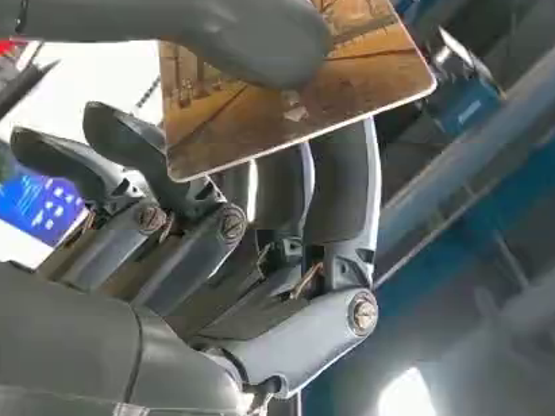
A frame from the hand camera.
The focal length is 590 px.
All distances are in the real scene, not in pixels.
> how far is it the point at [459, 173] to the point at [489, 191]
Reply in plain English.
The actual distance between the point at [459, 173] and the point at [489, 191] is close to 0.8 ft.
> how far is it the point at [534, 145] to the point at [444, 101]
Reply in plain English.
The actual distance between the point at [534, 145] and the point at [444, 101] is close to 2.0 ft.
> What's the depth to the point at [489, 191]? Reply in plain English.
The picture puts the point at [489, 191] at a depth of 9.0 ft.
> Give me the depth of the point at [444, 101]. Reply in plain English.
In this image, the depth of the point at [444, 101] is roughly 7.6 ft.
> What's the camera depth reading for the point at [534, 145]? Reply in plain English.
In camera coordinates, the point at [534, 145] has a depth of 8.6 ft.
> What is the depth value of the point at [459, 173]? Reply in plain English.
In camera coordinates, the point at [459, 173] has a depth of 8.6 ft.
